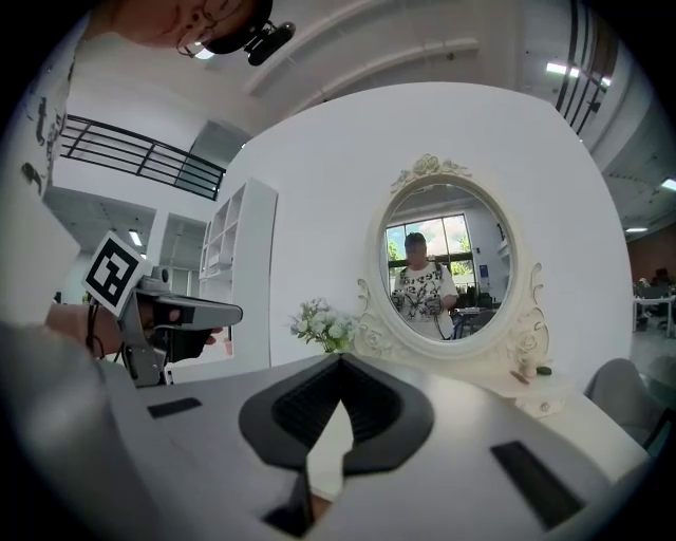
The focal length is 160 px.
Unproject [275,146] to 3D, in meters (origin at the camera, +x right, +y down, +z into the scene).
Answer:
(-0.677, -1.323, 1.347)

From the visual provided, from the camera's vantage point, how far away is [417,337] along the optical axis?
1.520ft

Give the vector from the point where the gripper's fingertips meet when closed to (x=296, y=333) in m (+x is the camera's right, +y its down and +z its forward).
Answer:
(-0.144, 0.156, 0.415)

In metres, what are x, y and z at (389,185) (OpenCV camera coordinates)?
(0.199, -0.354, 0.586)

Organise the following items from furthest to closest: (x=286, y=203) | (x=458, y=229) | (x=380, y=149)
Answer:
1. (x=286, y=203)
2. (x=380, y=149)
3. (x=458, y=229)

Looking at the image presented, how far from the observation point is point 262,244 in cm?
99.5

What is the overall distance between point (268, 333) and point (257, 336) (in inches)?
3.32

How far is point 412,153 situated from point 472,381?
2.791 ft

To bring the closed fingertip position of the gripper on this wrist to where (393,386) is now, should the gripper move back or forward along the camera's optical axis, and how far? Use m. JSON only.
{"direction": "back", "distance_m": 0.042}

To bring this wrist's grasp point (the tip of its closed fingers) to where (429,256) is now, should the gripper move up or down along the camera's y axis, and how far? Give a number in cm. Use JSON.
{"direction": "up", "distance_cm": 11.0}

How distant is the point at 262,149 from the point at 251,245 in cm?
150.8

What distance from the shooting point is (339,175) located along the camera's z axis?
2.463 feet

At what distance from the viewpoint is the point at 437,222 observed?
499mm

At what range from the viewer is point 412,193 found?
0.55 meters

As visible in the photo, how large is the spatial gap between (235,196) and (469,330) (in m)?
1.60

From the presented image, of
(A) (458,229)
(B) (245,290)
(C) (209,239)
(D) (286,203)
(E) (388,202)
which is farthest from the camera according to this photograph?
(C) (209,239)

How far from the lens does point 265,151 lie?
1.47 meters

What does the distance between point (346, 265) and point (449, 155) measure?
1.973 feet

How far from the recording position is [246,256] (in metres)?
0.90

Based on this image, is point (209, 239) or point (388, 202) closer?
point (388, 202)

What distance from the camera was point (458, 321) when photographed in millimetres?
430

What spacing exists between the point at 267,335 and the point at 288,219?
2.522ft

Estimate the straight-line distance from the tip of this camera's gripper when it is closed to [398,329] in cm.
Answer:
45.4

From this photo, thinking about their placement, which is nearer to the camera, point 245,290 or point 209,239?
point 245,290

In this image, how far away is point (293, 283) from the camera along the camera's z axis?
85.6 centimetres

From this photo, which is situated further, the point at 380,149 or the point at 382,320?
the point at 380,149

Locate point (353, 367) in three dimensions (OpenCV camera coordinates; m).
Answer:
(0.008, 0.057, 0.088)
